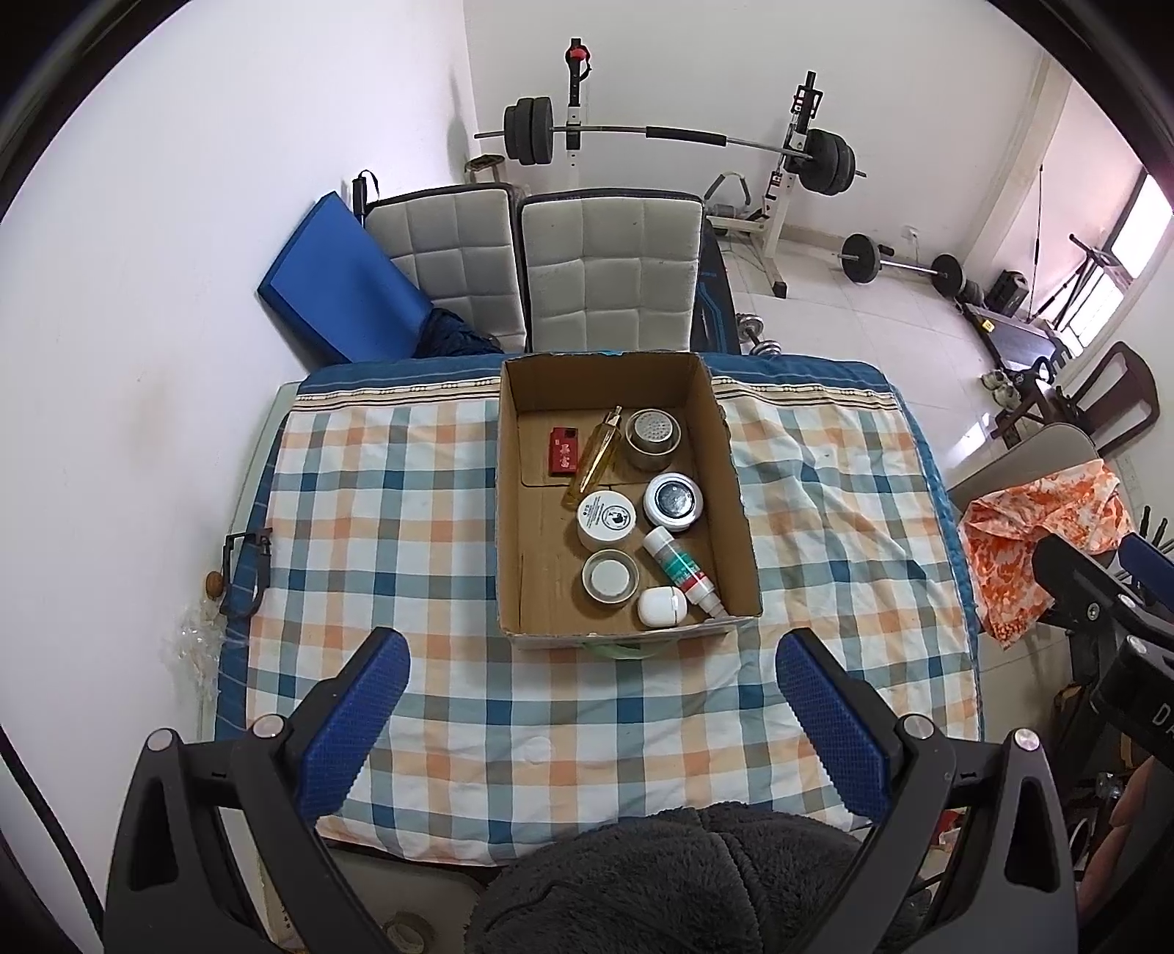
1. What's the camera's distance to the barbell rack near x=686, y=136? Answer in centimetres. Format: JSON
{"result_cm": 166.1}
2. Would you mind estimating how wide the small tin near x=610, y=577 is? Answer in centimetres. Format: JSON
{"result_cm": 6.9}
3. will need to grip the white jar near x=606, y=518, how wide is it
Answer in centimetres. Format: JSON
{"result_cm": 7.2}
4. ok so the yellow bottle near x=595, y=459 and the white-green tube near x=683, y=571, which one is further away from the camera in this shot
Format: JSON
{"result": "yellow bottle"}
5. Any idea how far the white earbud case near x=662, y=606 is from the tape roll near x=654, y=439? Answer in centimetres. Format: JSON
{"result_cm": 21.2}
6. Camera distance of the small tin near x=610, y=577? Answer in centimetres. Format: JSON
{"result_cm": 53.4}
